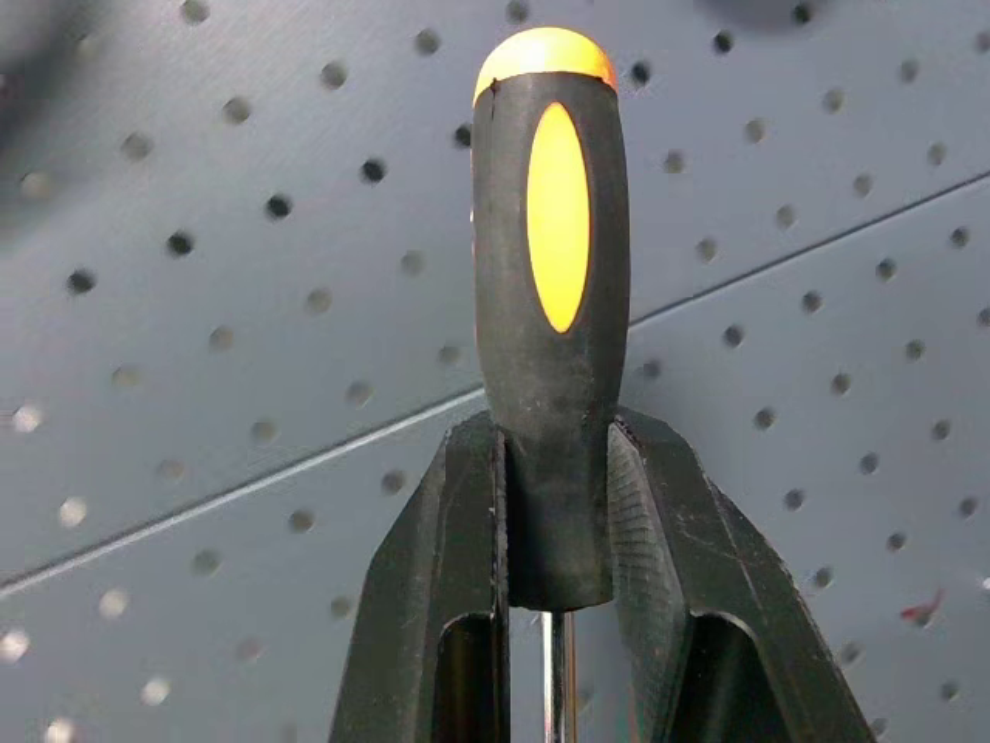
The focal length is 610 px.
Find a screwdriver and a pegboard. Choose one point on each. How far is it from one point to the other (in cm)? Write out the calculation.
Screwdriver: pixel (549, 310), depth: about 8.4 cm
Pegboard: pixel (234, 310), depth: about 14.4 cm
Difference across the image: about 6.9 cm
Depth difference = 14.4 - 8.4 = 6.0 cm
Straight-line distance = sqrt(difference across the image^2 + depth difference^2) = sqrt(6.9^2 + 6.0^2) = 9.1 cm
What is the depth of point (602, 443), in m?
0.088
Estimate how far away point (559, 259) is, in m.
0.083
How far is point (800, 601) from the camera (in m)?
0.063
